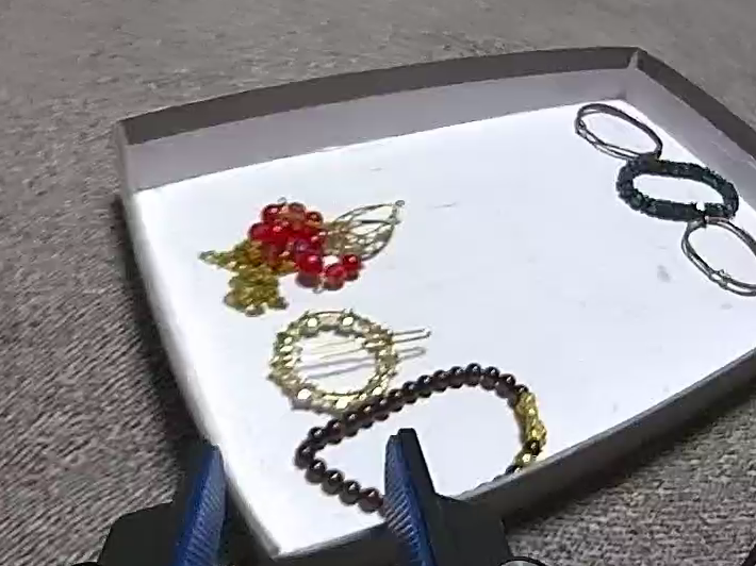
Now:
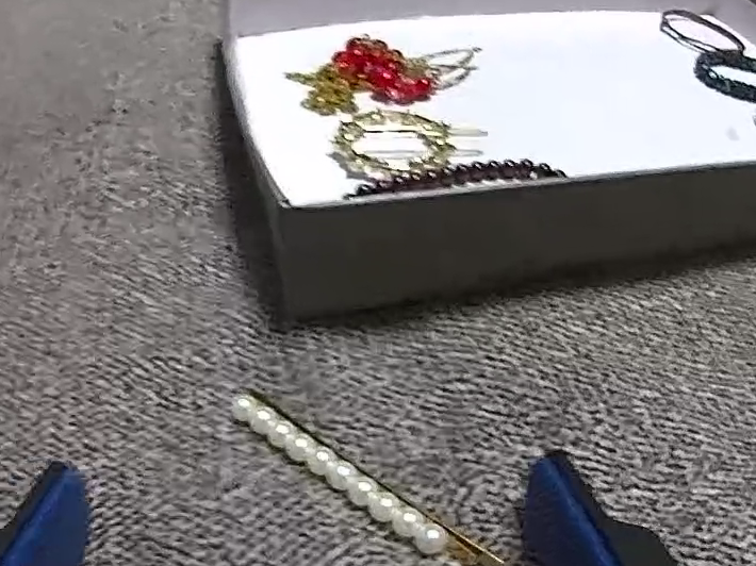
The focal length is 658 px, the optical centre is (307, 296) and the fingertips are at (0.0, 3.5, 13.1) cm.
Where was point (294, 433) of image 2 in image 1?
out of view
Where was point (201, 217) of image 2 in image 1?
[148, 469]
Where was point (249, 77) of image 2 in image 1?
[166, 273]
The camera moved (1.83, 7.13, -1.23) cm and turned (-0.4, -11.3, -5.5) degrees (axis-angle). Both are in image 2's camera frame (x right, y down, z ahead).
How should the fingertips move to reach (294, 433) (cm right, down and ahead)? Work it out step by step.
In image 1: out of view, so can't triangulate
Depth ≈ 13.7 cm
Right of the camera = (x - centre x) * depth / focal length = (294 - 307) * 13.7 / 658 = -0.3 cm
Down from the camera = (y - centre y) * depth / focal length = (433 - 296) * 13.7 / 658 = 2.9 cm
Offset = (right, down, depth) - fingertips = (-0.3, 2.9, 13.7) - (0.0, 3.5, 13.1) = (-0.3, -0.6, 0.6) cm
Between the fingers? maybe
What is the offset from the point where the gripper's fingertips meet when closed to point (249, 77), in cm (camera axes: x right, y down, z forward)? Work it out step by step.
In image 1: (166, 273)
Lens distortion: small
Without the rotation = (166, 273) rotated by (0.4, 11.3, 5.5) degrees = (301, 262)
Parallax in y = 262 - 77 = 185 px
Pixels from centre = 262 - 296 = -34 px
Depth = (focal length * move down - pixels from centre * move ahead) / parallax = (658 * 7.13 - (-34) * (-1.23)) / 185 = (4691.54 - 41.82) / 185 = 4649.72 / 185 = 25.1 cm
Right of the camera ≈ -2.3 cm
Down from the camera ≈ -8.7 cm
Offset = (right, down, depth) - fingertips = (-2.3, -8.7, 25.1) - (0.0, 3.5, 13.1) = (-2.3, -12.2, 12.0) cm
Between the fingers? no
